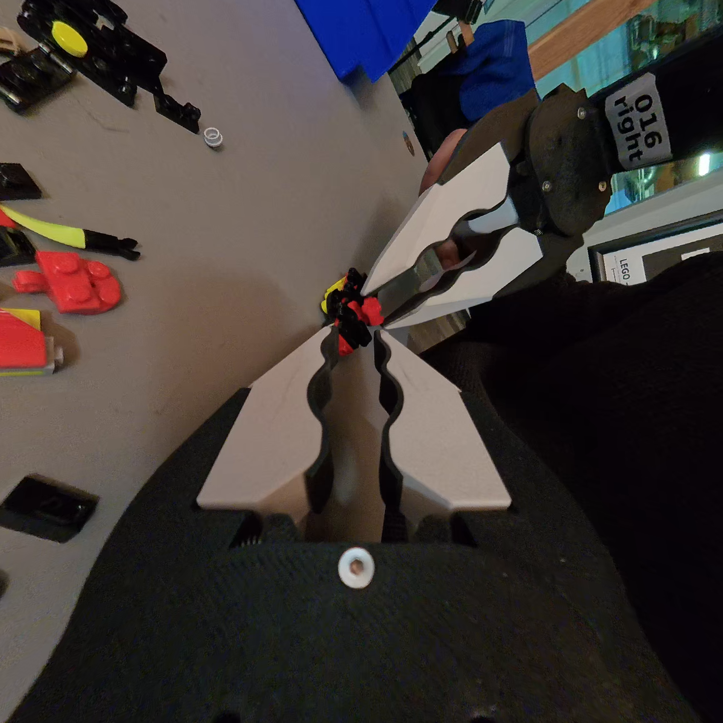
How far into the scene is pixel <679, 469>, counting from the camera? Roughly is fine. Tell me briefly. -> The z-distance from the camera to pixel <679, 469> is 16 cm.
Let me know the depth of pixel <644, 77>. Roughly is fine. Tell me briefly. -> In camera coordinates, pixel <644, 77> has a depth of 14 cm.
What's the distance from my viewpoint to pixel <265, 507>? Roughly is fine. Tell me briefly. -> The depth of pixel <265, 507> is 6 cm.
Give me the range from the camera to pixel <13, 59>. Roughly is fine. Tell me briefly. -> The depth of pixel <13, 59> is 8 cm.
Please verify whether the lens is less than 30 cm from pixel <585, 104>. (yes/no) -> Yes
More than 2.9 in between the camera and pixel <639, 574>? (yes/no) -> Yes
